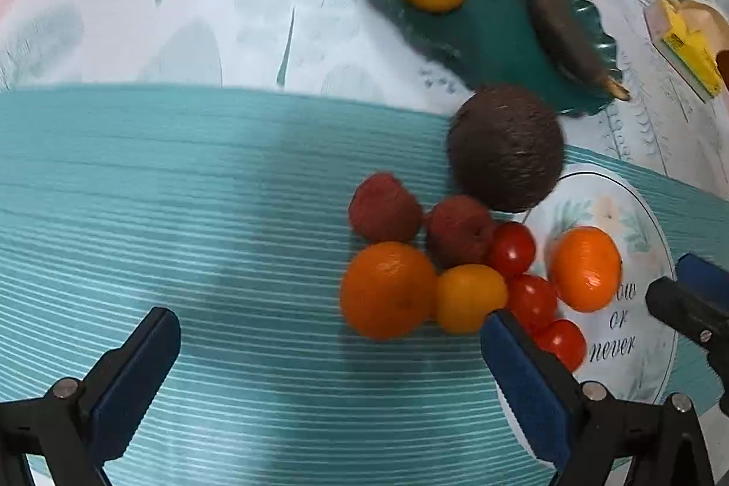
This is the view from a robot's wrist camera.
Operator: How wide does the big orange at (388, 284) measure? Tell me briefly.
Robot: About 38 millimeters across.
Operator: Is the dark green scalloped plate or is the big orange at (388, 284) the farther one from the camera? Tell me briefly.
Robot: I think the dark green scalloped plate.
